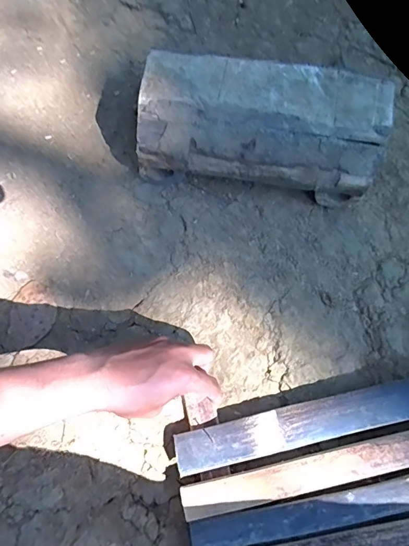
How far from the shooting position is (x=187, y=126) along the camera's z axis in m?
0.466

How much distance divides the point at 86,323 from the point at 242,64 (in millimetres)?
358

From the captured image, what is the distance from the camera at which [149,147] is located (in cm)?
49.0

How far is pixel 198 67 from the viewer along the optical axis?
1.523ft

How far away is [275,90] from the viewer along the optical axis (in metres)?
0.458

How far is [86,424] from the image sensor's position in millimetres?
469

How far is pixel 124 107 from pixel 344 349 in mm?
456

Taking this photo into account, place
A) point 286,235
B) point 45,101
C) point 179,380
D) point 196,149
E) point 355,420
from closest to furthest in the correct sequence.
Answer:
point 179,380, point 355,420, point 196,149, point 286,235, point 45,101

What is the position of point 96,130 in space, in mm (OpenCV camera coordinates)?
(-156, -206, 590)

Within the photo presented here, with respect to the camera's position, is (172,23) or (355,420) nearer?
(355,420)

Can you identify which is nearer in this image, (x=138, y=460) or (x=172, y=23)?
(x=138, y=460)

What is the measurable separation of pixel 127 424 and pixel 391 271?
375mm

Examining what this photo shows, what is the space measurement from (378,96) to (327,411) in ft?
1.159

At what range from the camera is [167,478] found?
1.477 feet

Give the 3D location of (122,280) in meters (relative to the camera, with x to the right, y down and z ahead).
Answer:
(-0.103, 0.009, 0.515)

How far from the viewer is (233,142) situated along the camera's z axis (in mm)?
473

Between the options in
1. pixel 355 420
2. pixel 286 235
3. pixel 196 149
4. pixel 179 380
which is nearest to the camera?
pixel 179 380

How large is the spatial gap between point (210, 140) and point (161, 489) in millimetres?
398

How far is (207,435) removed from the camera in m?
0.440

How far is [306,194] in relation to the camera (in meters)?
0.548

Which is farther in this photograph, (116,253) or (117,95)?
(117,95)

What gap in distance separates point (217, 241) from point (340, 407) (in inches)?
9.64

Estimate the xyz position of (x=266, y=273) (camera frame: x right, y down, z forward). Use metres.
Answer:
(0.079, 0.000, 0.520)
